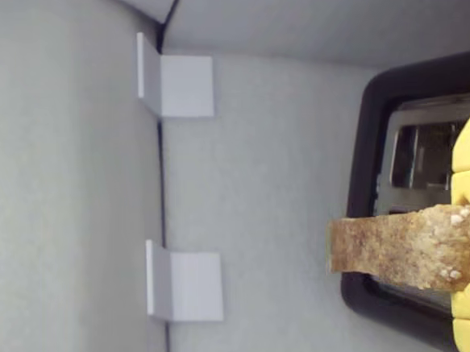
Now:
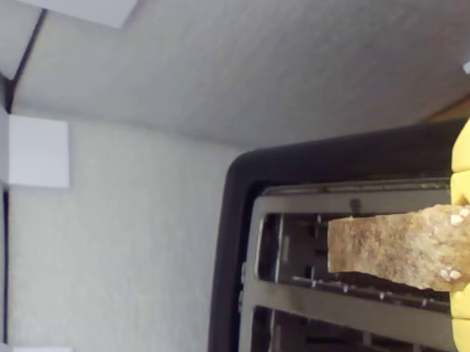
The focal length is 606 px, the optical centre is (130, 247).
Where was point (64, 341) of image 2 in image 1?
[213, 248]
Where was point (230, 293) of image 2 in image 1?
[366, 202]
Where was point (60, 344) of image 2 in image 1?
[210, 250]
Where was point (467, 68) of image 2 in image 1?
out of view
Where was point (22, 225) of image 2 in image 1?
[174, 151]
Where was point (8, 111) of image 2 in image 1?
[159, 52]
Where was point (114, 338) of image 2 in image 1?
[256, 246]
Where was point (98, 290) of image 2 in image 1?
[242, 205]
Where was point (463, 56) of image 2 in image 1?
out of view
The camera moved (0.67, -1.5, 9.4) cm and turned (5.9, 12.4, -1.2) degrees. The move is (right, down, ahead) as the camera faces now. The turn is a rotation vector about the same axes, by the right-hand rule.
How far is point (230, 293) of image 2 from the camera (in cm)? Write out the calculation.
Match in image 1: (366, 202)
Lens distortion: small
With the camera's turn undone = (366, 202) rotated by (-5.9, -12.4, 1.2) degrees = (224, 269)
Shift in y = 269 - 293 = -24 px
Pixels from centre = 269 - 247 = 22 px
Depth = (focal length · move down - pixels from centre · move ahead) / shift = (606 · (-1.5) - 22 · 9.4) / (-24) = (-909 - 206.8) / (-24) = -1115.8 / (-24) = 46.5 cm
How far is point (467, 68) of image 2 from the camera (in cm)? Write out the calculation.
Match in image 1: out of view, so can't triangulate
Estimated depth ≈ 55.2 cm
